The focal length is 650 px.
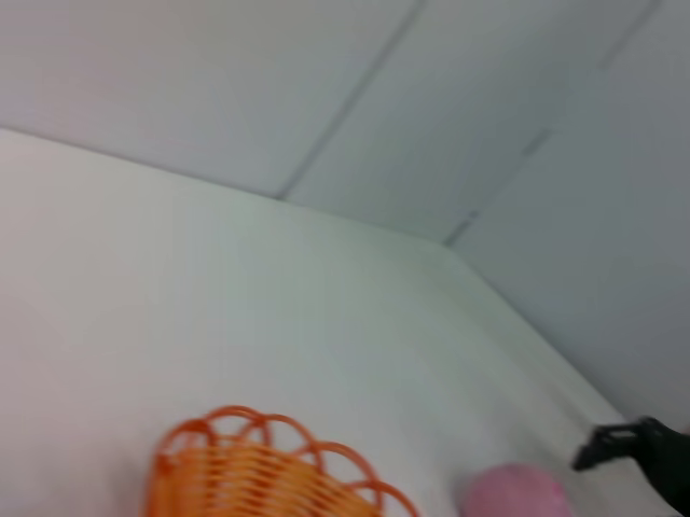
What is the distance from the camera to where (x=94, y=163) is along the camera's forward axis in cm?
43.7

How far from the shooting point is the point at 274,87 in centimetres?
50.2

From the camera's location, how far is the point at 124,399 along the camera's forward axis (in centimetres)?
28.3

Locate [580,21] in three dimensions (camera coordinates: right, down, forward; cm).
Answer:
(25.1, -24.9, 68.6)

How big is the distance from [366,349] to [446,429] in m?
0.08

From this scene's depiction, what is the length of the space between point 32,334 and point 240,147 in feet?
0.92

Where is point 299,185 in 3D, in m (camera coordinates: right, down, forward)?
(-0.036, -0.071, 0.610)

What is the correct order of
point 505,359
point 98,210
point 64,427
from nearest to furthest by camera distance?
point 64,427 → point 98,210 → point 505,359

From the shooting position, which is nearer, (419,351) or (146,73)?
(146,73)

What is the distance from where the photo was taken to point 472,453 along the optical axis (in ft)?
1.49

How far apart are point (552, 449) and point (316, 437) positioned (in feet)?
0.95

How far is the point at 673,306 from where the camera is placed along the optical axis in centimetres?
75.7

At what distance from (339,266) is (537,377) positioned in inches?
10.44

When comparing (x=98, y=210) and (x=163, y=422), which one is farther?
(x=98, y=210)

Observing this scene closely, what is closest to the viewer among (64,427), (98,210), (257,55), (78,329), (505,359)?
(64,427)

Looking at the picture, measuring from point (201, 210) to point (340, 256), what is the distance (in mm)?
156

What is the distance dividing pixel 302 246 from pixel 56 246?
0.810ft

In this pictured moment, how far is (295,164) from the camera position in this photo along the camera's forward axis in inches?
22.96

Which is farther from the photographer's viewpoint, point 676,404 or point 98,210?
point 676,404

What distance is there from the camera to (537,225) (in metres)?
0.84

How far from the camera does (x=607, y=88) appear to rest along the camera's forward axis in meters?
0.80

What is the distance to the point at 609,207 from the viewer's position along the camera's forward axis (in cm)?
79.6

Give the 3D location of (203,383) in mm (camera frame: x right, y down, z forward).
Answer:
(-66, 61, 325)
